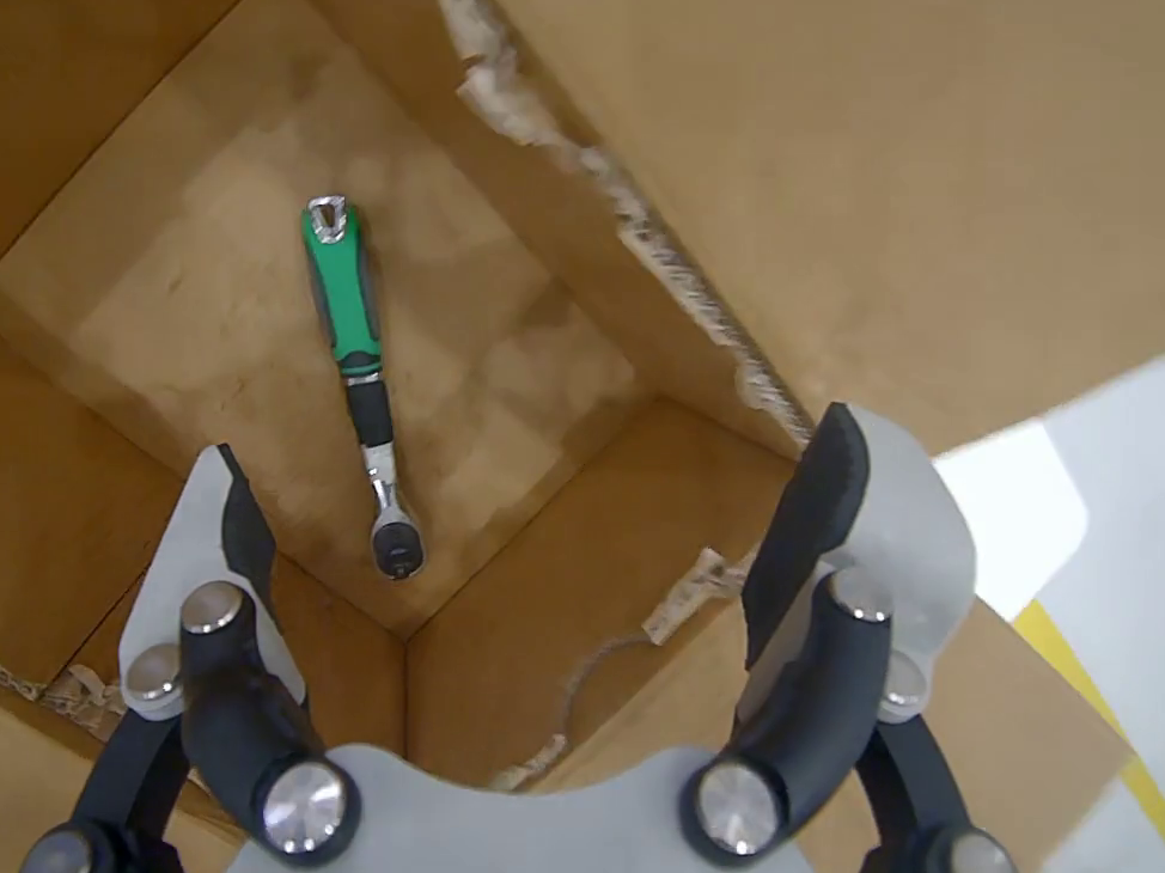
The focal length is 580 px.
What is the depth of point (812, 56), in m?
0.132
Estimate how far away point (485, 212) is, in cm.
30.3
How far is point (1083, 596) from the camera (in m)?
1.515
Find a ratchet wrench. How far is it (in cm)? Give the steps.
Pixel: (355, 366)
Edges: (325, 195), (398, 580)
Apparent size = sqrt((398 - 325)^2 + (580 - 195)^2) = 392 px
Real size ≈ 20.3 cm
Distance from the camera = focal length * real size / apparent size = 580 * 20.3 / 392 = 30.0 cm
